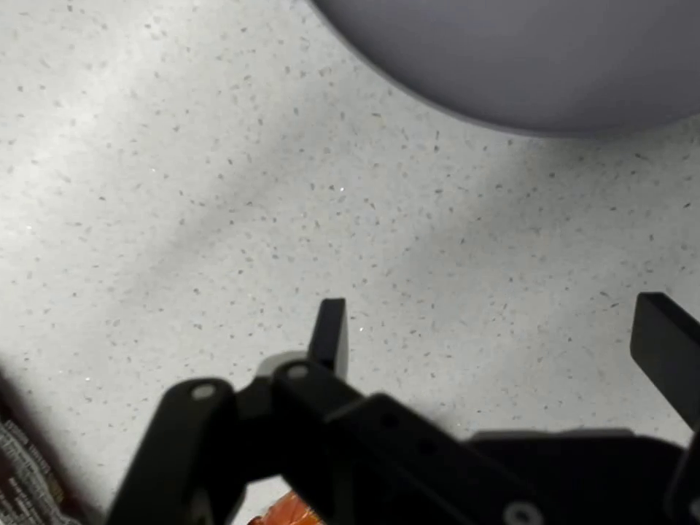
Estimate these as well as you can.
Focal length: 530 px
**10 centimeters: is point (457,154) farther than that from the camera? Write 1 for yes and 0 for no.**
1

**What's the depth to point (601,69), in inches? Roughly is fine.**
Approx. 8 inches

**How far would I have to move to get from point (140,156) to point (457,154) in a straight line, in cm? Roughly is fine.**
Approx. 14 centimeters

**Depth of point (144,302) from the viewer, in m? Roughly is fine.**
Approx. 0.28 meters

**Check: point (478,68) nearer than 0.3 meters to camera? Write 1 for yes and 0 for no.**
1

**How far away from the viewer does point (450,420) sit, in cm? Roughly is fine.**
Approx. 30 centimeters

